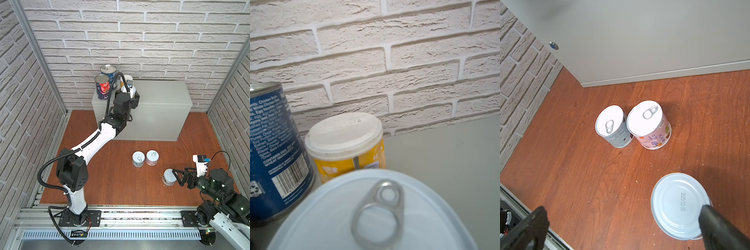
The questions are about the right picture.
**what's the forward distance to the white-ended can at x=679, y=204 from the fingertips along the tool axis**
0.077m.

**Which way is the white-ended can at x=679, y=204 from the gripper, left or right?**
Right.

